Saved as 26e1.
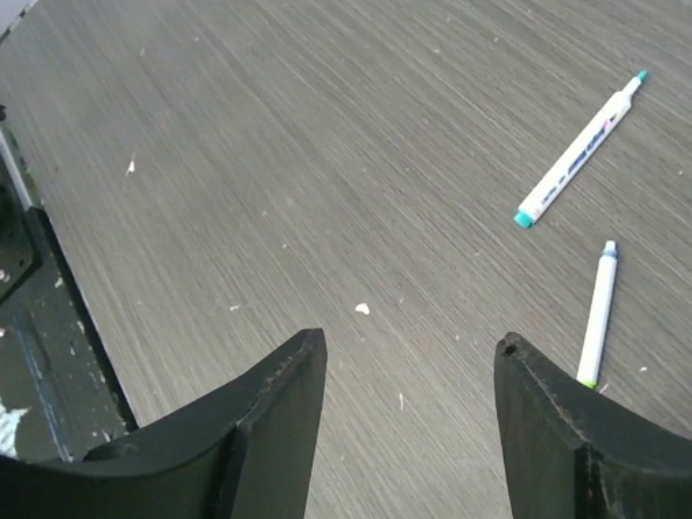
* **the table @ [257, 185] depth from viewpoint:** 0.46 meters.
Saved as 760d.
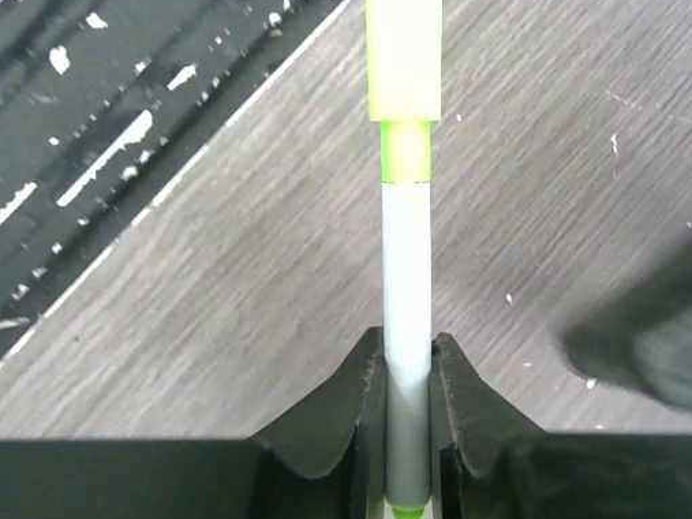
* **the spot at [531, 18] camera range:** 0.22 meters.
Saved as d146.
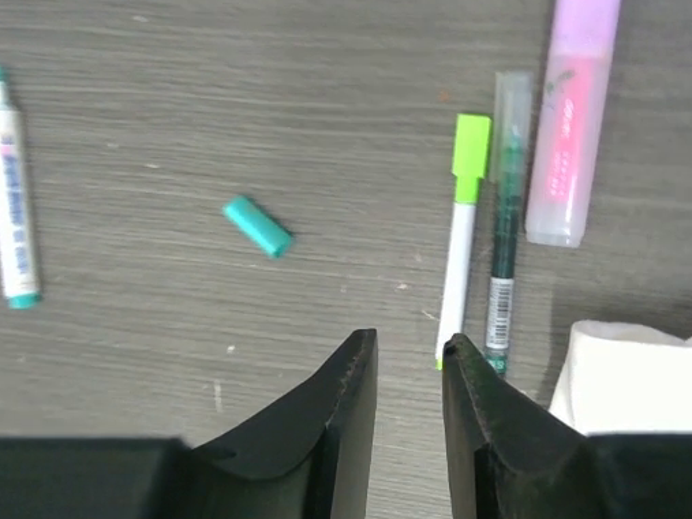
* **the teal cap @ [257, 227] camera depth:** 0.26 meters.
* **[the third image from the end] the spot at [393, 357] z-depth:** 0.36 meters.
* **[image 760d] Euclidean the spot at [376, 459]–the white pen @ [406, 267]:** 0.04 meters.
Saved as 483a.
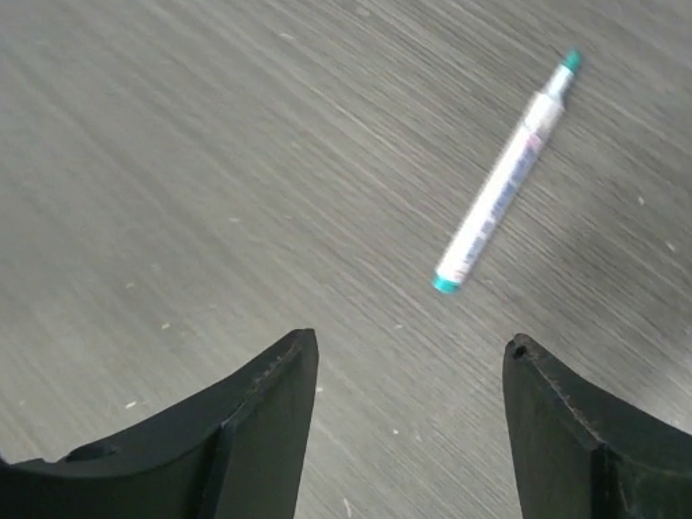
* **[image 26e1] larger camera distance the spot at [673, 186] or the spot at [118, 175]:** The spot at [118, 175].
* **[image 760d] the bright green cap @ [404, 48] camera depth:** 0.10 meters.
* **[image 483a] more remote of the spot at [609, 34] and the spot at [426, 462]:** The spot at [426, 462].
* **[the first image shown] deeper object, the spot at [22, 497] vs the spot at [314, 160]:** The spot at [314, 160].
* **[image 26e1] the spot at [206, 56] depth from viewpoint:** 0.53 meters.
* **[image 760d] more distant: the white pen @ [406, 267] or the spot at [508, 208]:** The spot at [508, 208].
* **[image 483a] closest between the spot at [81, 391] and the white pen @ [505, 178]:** The white pen @ [505, 178].
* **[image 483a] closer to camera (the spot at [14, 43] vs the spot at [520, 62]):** The spot at [520, 62].
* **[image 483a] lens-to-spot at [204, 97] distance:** 0.32 meters.
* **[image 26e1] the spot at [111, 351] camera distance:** 0.49 meters.
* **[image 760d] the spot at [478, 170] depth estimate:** 0.23 meters.
